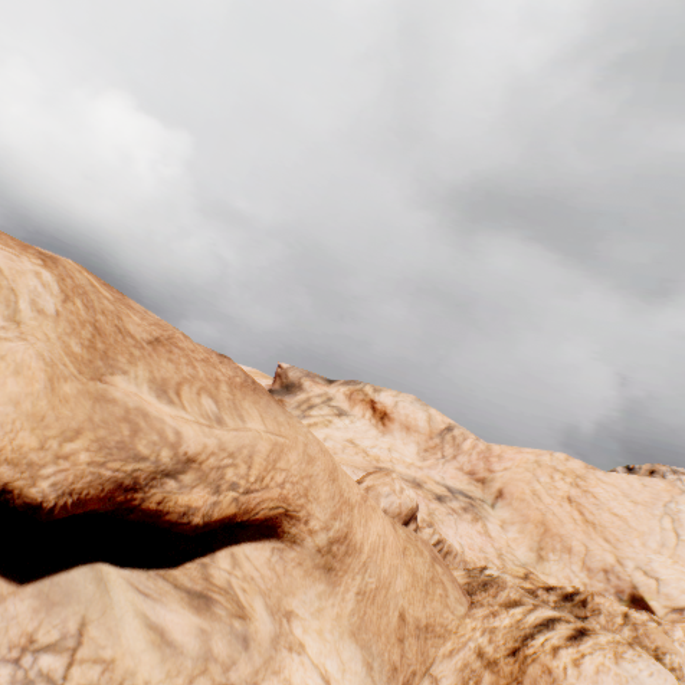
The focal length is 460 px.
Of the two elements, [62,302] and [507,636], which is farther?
[507,636]

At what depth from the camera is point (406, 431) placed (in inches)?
1218

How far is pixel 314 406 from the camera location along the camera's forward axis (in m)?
32.3

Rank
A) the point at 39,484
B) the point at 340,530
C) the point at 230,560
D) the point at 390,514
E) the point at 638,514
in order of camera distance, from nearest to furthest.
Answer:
the point at 39,484 → the point at 230,560 → the point at 340,530 → the point at 390,514 → the point at 638,514

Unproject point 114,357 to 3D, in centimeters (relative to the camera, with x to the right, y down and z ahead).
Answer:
(-326, 24, 668)

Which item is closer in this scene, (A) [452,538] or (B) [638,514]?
(A) [452,538]

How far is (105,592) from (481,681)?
723cm

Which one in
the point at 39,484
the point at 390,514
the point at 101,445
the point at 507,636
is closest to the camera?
the point at 39,484

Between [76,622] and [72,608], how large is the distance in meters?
0.17

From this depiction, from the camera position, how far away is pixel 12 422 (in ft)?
16.3

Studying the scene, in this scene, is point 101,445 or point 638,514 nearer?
point 101,445

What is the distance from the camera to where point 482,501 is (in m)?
24.5

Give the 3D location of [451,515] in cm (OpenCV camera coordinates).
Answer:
(518, 831, 2171)

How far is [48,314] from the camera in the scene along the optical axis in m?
6.08

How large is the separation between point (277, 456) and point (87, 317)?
3543mm

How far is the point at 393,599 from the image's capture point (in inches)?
354

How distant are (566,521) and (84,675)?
21.9m

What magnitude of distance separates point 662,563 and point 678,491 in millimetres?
6223

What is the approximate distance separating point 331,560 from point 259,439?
9.13 feet

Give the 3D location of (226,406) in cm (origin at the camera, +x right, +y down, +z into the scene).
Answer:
(-192, 109, 771)

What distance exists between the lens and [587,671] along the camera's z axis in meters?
8.07

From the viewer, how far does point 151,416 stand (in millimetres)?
6265

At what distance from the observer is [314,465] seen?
8.48 metres
